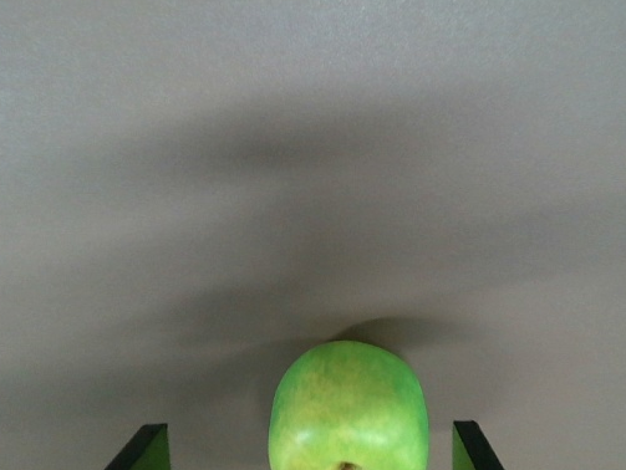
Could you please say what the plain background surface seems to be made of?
I'm afraid its material isn't clear, but it looks smooth and grey with a fine-grained texture.

Measure how far the spot at pixel <196, 143> and the apple seen at <347, 443> are from each other. Measure in cm.
15.2 cm

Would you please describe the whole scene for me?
A round green fruit that looks like an apple sits near the bottom of the view, partly cut off by the edge, on a plain grey surface. Soft, blurry shadows spread across the surface above it. Two dark gripper fingers with green inner parts are visible at the bottom, one on each side of the fruit.

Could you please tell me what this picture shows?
The picture shows what looks like a green apple on a plain grey surface, with the tips of a gripper's two fingers at the bottom edge.

depth of the apple seen at <347, 443>
Measure in cm.
20.9 cm

